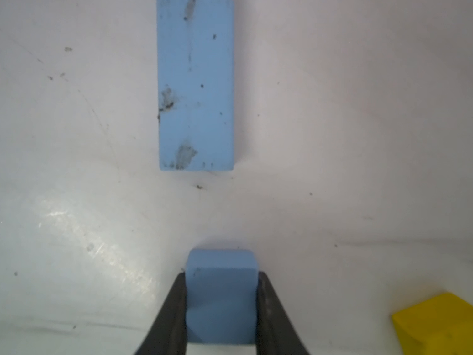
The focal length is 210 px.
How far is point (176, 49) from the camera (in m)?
0.080
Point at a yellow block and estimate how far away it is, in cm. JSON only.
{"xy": [443, 330], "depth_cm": 9.0}
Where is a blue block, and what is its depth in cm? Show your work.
Position in the image: (194, 10)
Opposite edges: (158, 79), (232, 78)
Span in the image = sqrt((232 - 158)^2 + (79 - 78)^2) = 74 px
Real span: about 2.8 cm
Distance = focal length * real span / span in the image = 210 * 2.8 / 74 = 7.9 cm
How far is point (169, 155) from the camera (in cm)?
8.1
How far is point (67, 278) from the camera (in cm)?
9.6
